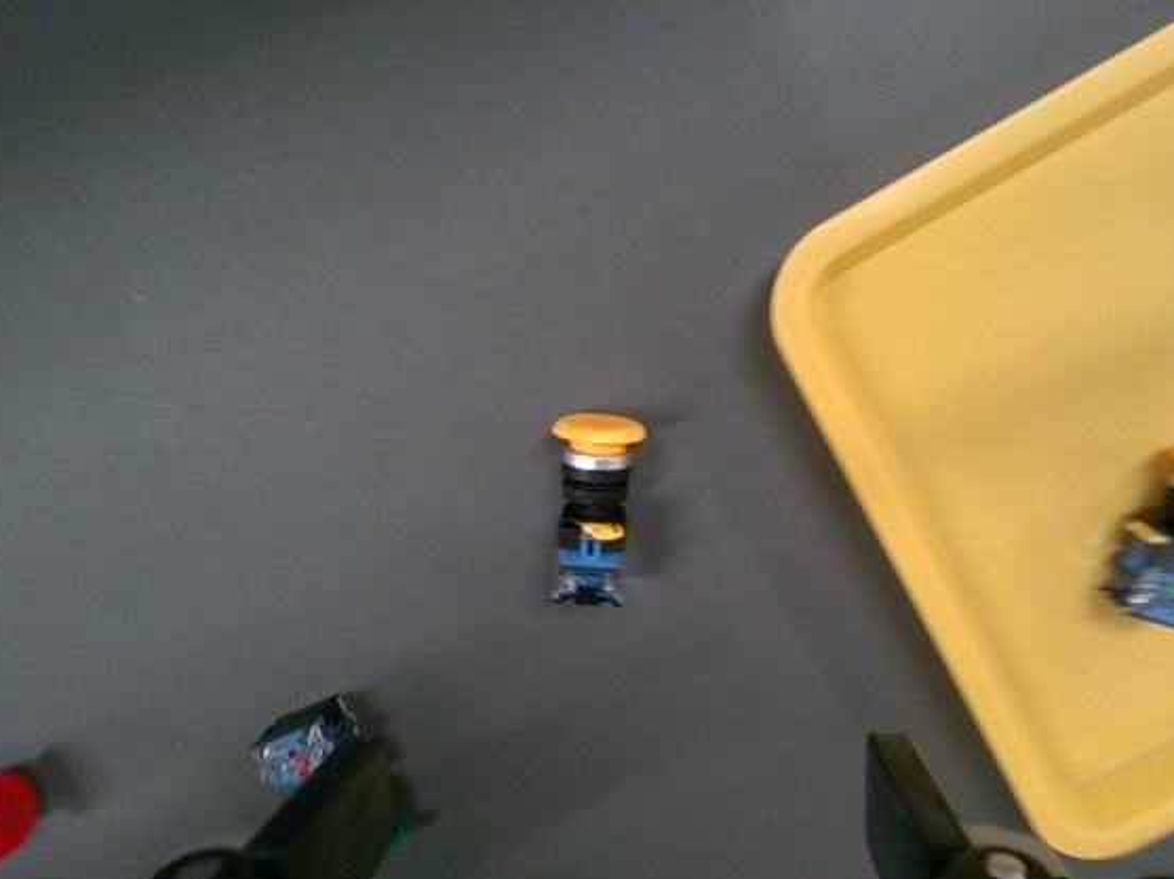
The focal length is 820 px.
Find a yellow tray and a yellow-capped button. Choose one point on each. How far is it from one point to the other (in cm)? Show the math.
Yellow tray: pixel (1092, 291), depth ~ 35.2 cm
Yellow-capped button: pixel (601, 435), depth ~ 33.8 cm
Offset in the image plane ~ 22.1 cm
Depth offset = 35.2 - 33.8 = 1.4 cm
Straight-line distance = sqrt(offset in the image plane**2 + depth offset**2) = sqrt(22.1**2 + 1.4**2) = 22.1 cm
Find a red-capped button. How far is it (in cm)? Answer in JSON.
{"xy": [7, 783], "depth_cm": 38.8}
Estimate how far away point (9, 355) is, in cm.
34.9
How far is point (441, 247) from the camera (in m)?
0.343
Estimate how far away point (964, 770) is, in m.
0.412
